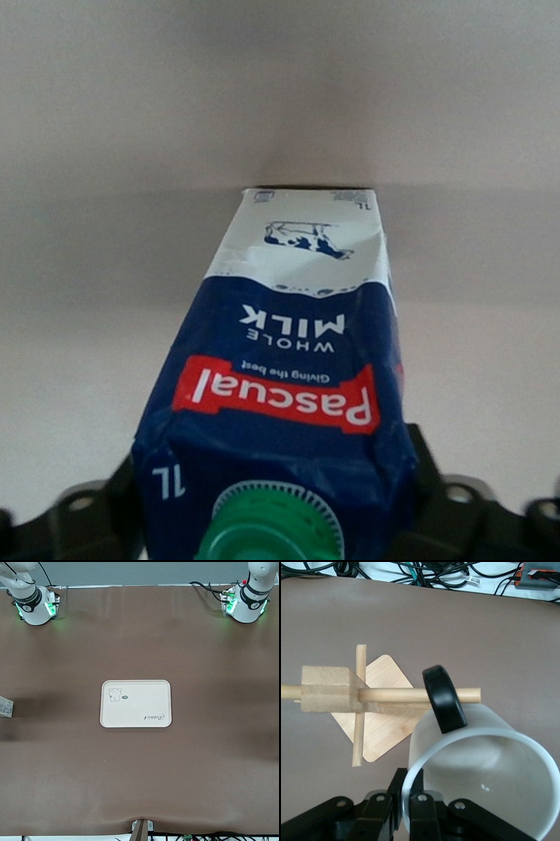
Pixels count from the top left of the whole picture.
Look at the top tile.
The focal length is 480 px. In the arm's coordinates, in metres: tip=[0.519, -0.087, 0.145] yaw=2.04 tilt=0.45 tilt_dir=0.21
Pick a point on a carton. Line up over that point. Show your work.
Carton: at (288, 375)
Where the gripper would land: (323, 238)
Gap right in the image ≈ 0.003 m
Gap up in the image ≈ 0.035 m (measured parallel to the ground, though from here the point appears below the landing spot)
Image right, in the arm's axes = (cos(yaw), sin(yaw)) = (cos(2.04), sin(2.04)) = (-0.452, 0.892)
Image up, in the arm's axes = (-sin(yaw), cos(yaw)) = (-0.892, -0.452)
Move = gap right · image right + gap up · image up = 0.003 · (-0.452, 0.892) + 0.035 · (-0.892, -0.452) = (-0.033, -0.013) m
New position = tip + move = (0.519, -0.087) + (-0.033, -0.013) = (0.486, -0.100) m
Distance to move = √((-0.033)² + (-0.013)²) = 0.035 m
Lined up before the move (within 0.02 m)? 0.035 ≥ 0.02, so no
